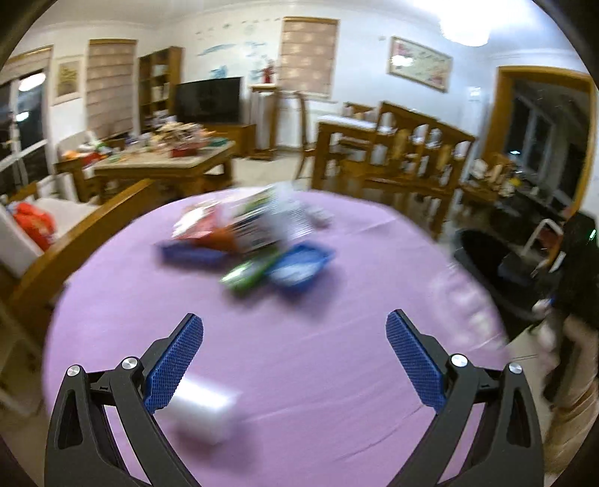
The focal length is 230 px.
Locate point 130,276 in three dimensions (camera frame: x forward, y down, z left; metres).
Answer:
(0.246, 0.033, 0.215)

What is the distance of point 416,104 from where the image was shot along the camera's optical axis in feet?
8.697

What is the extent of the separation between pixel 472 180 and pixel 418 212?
4.611 ft

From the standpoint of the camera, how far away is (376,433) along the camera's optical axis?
134 mm

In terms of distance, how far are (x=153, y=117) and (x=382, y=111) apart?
3.895 meters

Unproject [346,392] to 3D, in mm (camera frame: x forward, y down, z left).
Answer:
(167, 119, -44)

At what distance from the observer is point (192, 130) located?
1.798 metres

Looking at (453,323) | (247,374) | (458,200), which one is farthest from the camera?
(458,200)

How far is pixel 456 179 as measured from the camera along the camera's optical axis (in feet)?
5.108

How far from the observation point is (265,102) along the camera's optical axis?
290.4 cm

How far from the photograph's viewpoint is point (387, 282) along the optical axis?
27.6 centimetres

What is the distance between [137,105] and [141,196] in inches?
151.64

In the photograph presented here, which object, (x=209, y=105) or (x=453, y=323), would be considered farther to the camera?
(x=209, y=105)

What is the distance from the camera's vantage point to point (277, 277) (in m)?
0.242

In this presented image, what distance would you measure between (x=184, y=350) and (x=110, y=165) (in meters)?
2.384

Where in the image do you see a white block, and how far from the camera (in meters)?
(200, 414), 0.140 meters

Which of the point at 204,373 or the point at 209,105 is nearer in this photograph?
the point at 204,373

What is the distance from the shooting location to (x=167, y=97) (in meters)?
2.820
